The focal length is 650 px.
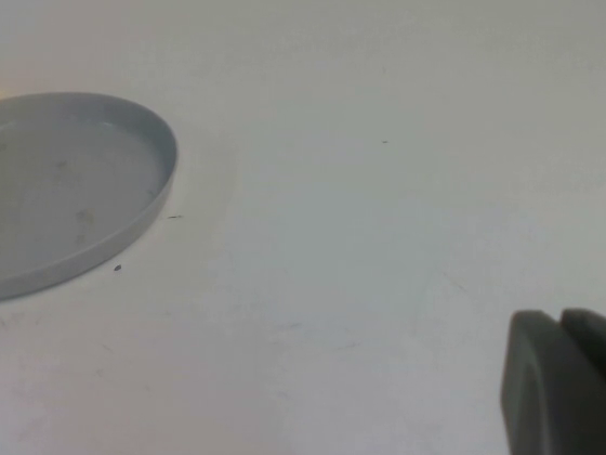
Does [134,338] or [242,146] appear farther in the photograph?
[242,146]

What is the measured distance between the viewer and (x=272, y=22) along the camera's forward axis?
571 mm

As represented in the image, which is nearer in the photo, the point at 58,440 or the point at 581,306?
the point at 58,440

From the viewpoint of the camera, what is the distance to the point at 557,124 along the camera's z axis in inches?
17.22

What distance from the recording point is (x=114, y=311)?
1.027ft

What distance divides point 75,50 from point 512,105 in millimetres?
339

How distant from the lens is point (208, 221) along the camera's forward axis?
364mm

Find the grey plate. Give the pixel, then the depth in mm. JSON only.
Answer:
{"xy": [53, 193], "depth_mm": 383}

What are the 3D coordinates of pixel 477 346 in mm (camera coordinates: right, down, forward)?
(78, 53, 294)

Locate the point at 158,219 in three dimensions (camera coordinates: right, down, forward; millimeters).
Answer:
(-80, -4, 366)

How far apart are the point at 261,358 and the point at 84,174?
17.8cm

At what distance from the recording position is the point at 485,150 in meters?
0.41

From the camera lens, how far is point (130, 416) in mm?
268

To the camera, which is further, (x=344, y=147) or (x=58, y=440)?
(x=344, y=147)

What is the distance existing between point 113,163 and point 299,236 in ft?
0.44

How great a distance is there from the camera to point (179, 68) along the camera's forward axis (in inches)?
19.93

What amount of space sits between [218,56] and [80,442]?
0.34 meters

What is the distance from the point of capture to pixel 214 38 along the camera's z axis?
54.7 centimetres
